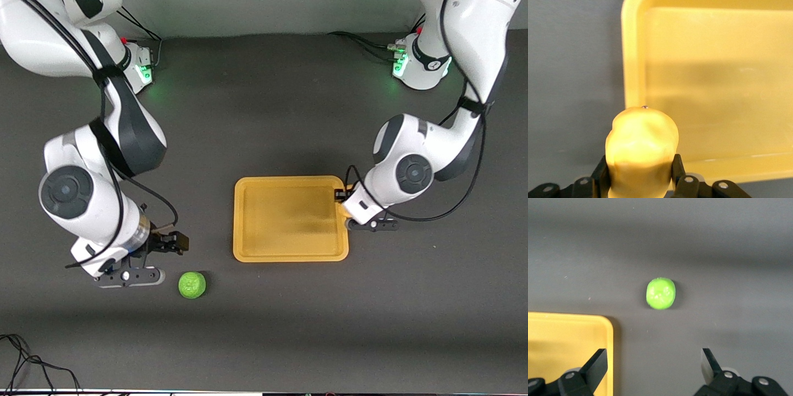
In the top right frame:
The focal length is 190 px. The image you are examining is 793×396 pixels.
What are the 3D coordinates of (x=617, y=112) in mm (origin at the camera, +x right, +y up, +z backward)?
(-57, -17, -247)

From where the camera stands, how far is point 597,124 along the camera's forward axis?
0.817 ft

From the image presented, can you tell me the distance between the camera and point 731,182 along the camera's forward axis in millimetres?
111

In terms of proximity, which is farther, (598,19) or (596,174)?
(598,19)

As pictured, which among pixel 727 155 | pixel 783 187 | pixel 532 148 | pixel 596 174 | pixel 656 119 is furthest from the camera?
pixel 783 187

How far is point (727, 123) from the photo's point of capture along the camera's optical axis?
0.283 m

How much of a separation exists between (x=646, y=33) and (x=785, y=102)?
229mm

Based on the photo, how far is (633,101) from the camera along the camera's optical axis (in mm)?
216

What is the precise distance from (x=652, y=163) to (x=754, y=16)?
21.5 centimetres

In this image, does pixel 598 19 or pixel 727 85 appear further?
pixel 727 85

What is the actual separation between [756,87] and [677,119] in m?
0.120

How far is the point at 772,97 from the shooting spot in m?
0.281

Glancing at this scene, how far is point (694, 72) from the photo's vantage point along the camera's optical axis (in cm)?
24.5

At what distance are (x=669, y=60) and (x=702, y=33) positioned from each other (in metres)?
0.051

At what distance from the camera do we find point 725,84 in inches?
10.22

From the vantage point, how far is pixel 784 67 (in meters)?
0.267

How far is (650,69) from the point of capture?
0.233 metres

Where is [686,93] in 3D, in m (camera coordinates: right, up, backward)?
(0.035, 0.006, -0.253)

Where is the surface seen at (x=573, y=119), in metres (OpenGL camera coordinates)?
(-0.114, -0.026, -0.241)

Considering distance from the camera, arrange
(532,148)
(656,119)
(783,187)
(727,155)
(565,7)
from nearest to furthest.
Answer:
(656,119) < (565,7) < (532,148) < (727,155) < (783,187)

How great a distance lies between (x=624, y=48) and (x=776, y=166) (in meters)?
0.294

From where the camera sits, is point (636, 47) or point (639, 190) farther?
point (636, 47)

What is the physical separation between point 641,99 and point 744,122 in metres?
0.166
